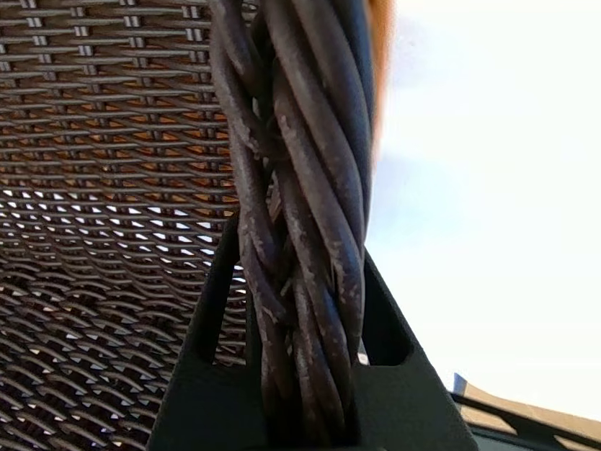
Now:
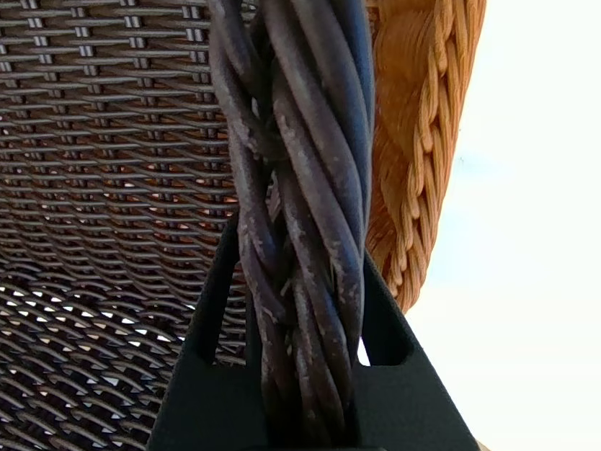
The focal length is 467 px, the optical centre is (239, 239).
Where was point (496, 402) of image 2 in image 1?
[469, 336]
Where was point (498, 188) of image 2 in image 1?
[463, 118]
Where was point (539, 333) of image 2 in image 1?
[507, 263]
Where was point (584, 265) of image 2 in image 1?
[545, 191]
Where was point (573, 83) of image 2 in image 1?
[528, 10]
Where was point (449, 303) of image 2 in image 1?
[421, 237]
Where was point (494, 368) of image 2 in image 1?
[466, 301]
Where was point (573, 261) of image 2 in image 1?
[535, 187]
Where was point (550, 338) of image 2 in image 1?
[517, 267]
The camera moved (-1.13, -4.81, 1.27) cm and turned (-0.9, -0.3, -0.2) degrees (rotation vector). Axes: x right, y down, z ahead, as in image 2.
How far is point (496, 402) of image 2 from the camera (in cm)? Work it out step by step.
Match in image 1: (469, 336)
Lens distortion: small
Corrected for the turn = (469, 336) rotated by (0.9, 0.3, 0.2) degrees = (471, 329)
Parallax in y = 329 - 402 = -73 px
Pixels from centre = 329 - 239 = 90 px
Depth = (focal length · move down - pixels from centre · move ahead) / parallax = (467 · (-4.81) - 90 · 1.27) / (-73) = (-2246.27 - 114.3) / (-73) = -2360.57 / (-73) = 32.3 cm
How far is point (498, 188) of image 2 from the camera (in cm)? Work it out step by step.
Match in image 1: (463, 118)
Lens distortion: small
Corrected for the turn = (463, 118) rotated by (0.9, 0.3, 0.2) degrees = (467, 111)
Parallax in y = 111 - 188 = -77 px
Pixels from centre = 111 - 239 = -128 px
Depth = (focal length · move down - pixels from centre · move ahead) / parallax = (467 · (-4.81) - (-128) · 1.27) / (-77) = (-2246.27 - (-162.56)) / (-77) = -2083.71 / (-77) = 27.1 cm
